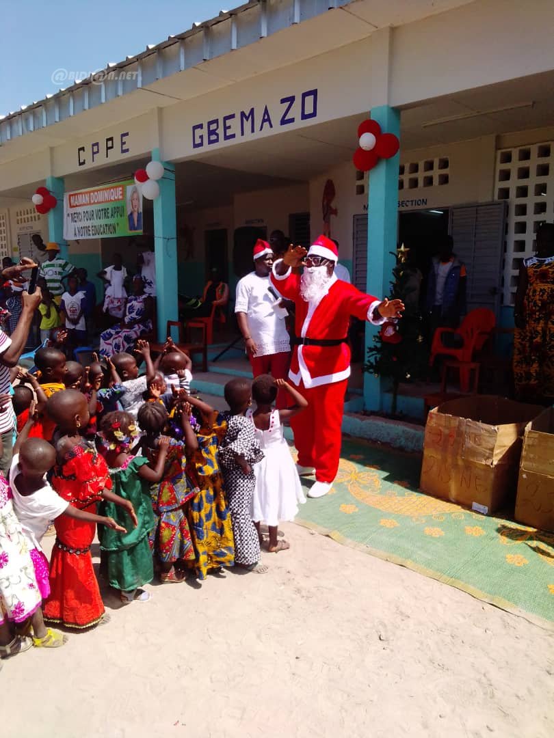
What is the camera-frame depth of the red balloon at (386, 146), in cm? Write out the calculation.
Edges: (386, 133), (386, 159)
True size across the view ≈ 23.9 cm
Apparent size = 159 - 133 = 26 px
Focal length ≈ 550 px
Depth = focal length · true size / apparent size = 550 · 23.9 / 26 = 505.6 cm
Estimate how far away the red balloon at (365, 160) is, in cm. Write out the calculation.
Edges: (352, 160), (378, 160)
True size across the view ≈ 23.8 cm
Apparent size = 378 - 352 = 26 px
Depth = focal length · true size / apparent size = 550 · 23.8 / 26 = 503.5 cm
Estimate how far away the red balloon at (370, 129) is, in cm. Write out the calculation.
Edges: (357, 130), (381, 130)
True size across the view ≈ 22.0 cm
Apparent size = 381 - 357 = 24 px
Depth = focal length · true size / apparent size = 550 · 22.0 / 24 = 504.2 cm
